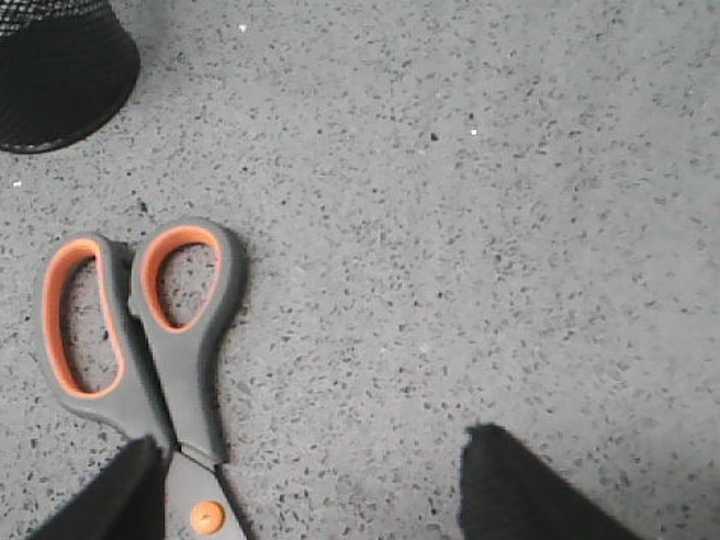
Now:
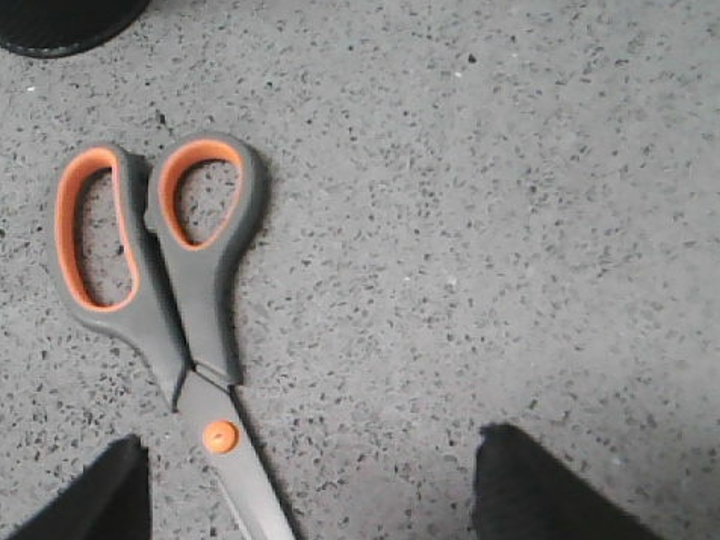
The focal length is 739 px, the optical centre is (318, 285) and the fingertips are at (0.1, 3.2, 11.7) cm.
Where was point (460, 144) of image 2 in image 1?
[427, 218]
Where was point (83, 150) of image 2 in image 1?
[68, 240]
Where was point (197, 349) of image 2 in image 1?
[182, 430]
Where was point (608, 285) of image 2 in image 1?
[575, 347]
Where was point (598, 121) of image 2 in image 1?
[555, 191]
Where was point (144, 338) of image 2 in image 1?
[130, 421]
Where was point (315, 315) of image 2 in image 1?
[296, 390]
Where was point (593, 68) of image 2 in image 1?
[548, 141]
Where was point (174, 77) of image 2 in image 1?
[154, 167]
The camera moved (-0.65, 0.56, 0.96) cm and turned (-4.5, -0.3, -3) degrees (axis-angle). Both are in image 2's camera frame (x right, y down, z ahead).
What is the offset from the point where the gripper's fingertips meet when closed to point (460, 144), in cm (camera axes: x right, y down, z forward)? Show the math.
Same point in image 1: (427, 218)
Lens distortion: small
With the camera's turn undone = (427, 218) rotated by (4.5, 0.3, 3) degrees = (437, 165)
Shift in x = 437 - 460 = -23 px
Pixels from centre = 437 - 318 = 119 px
Depth = (focal length · move right - pixels from centre · move ahead) / shift = (739 · (-0.65) - 119 · 0.96) / (-23) = (-480.35 - 114.24) / (-23) = -594.59 / (-23) = 25.9 cm
Right of the camera = (x - centre x) · depth / focal length = (460 - 318) · 25.9 / 739 = 5.0 cm
Down from the camera = (y - centre y) · depth / focal length = (144 - 285) · 25.9 / 739 = -4.9 cm
From the fingertips = (right, down, depth) - fingertips = (5.0, -4.9, 25.9) - (0.1, 3.2, 11.7) = (4.9, -8.1, 14.2) cm
Between the fingers? no
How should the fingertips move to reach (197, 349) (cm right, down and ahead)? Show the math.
Same point in image 1: (182, 430)
Lens distortion: small
With the camera's turn undone = (182, 430) rotated by (4.5, 0.3, 3) degrees = (182, 363)
Shift in x = 182 - 197 = -15 px
Pixels from centre = 182 - 318 = -136 px
Depth = (focal length · move right - pixels from centre · move ahead) / shift = (739 · (-0.65) - (-136) · 0.96) / (-15) = (-480.35 - (-130.56)) / (-15) = -349.79 / (-15) = 23.3 cm
Right of the camera = (x - centre x) · depth / focal length = (197 - 318) · 23.3 / 739 = -3.8 cm
Down from the camera = (y - centre y) · depth / focal length = (349 - 285) · 23.3 / 739 = 2.0 cm
From the fingertips = (right, down, depth) - fingertips = (-3.8, 2.0, 23.3) - (0.1, 3.2, 11.7) = (-3.9, -1.2, 11.6) cm
Between the fingers? no
